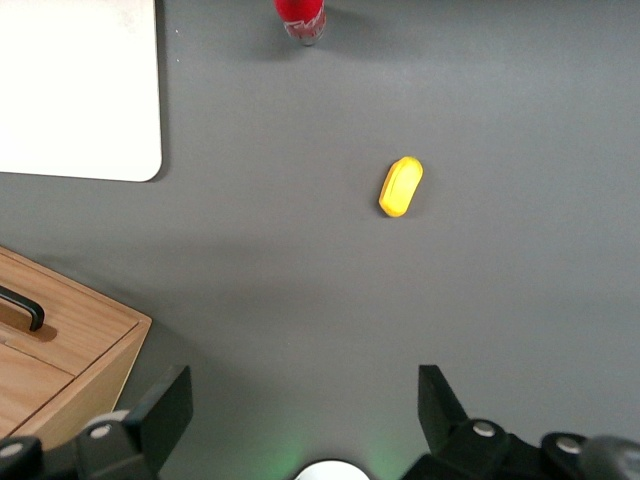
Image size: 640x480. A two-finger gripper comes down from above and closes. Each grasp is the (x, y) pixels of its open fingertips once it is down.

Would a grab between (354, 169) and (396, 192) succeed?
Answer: No

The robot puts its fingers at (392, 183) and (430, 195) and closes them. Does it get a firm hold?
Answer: No

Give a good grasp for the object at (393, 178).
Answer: [[378, 177], [416, 192]]

